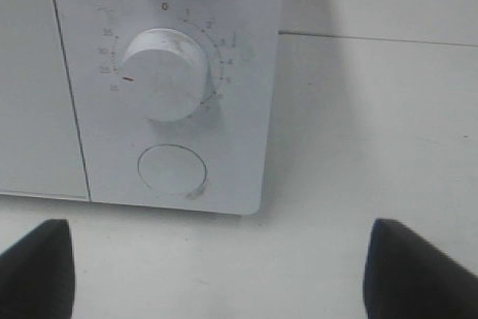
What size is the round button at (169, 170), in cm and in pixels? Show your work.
Actual size ≈ 3.5 cm
Endpoints: (138, 170), (205, 170)
Apparent size = 205 − 138 = 67 px
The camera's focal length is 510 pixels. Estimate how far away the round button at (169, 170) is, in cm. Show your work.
Depth = focal length × actual size ÷ apparent size = 510 × 3.5 ÷ 67 = 26.6 cm
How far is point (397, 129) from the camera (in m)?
0.382
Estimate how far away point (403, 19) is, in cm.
53.7
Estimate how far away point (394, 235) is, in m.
0.109
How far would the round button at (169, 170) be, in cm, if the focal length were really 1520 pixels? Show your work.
Depth = focal length × actual size ÷ apparent size = 1520 × 3.5 ÷ 67 = 79.4 cm
